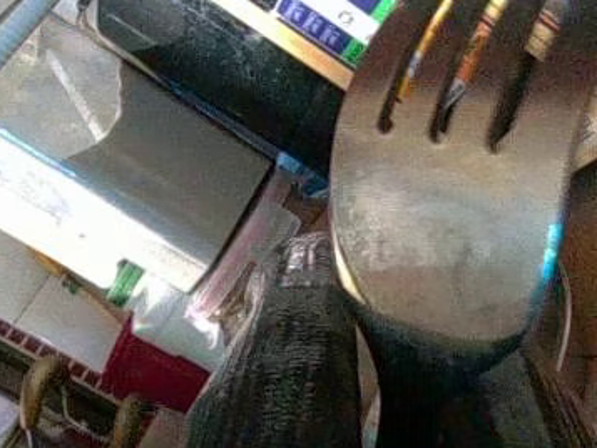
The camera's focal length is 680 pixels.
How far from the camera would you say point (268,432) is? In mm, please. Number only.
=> 58
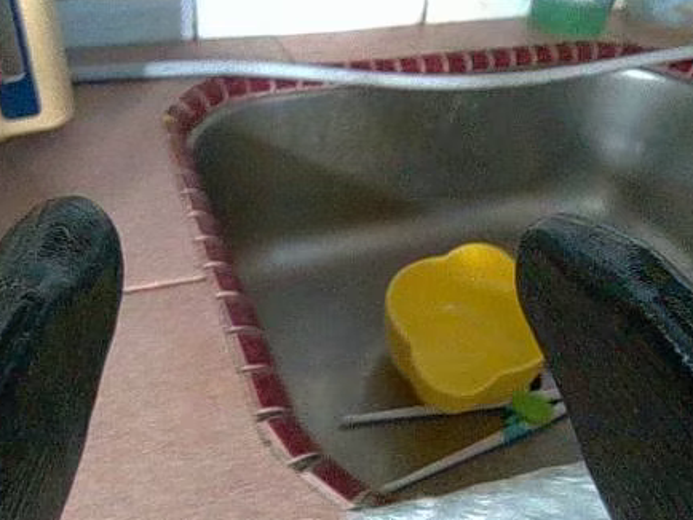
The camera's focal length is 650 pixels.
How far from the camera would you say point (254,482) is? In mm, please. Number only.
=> 192
